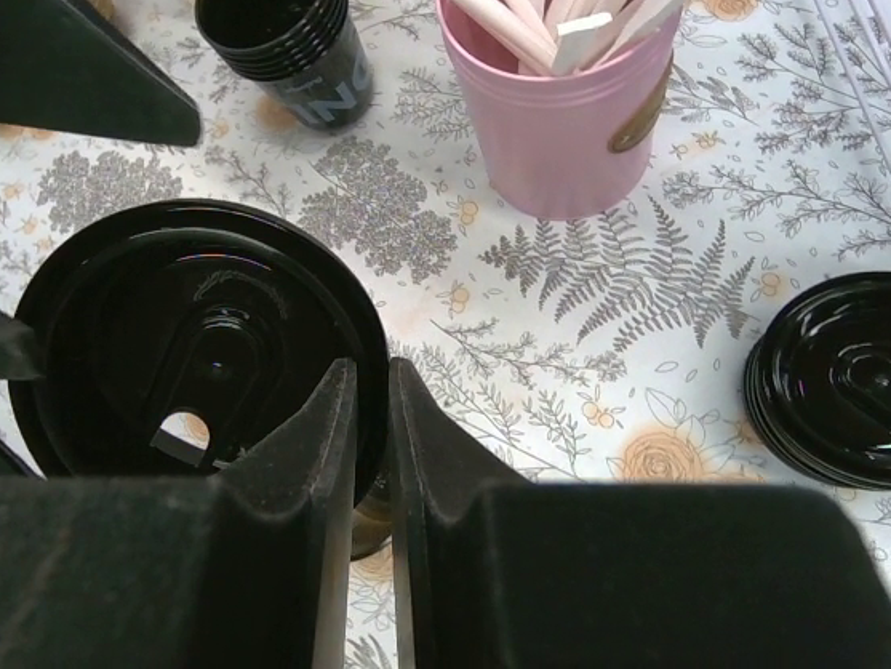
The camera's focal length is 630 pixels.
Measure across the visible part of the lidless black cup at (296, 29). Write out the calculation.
Real size ≈ 7.9 cm
Edges: (228, 64), (348, 4)
Size in the image = sqrt((348 - 228)^2 + (64 - 4)^2) = 134 px
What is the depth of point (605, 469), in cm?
35.5
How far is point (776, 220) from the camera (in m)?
0.361
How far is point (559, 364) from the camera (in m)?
0.377
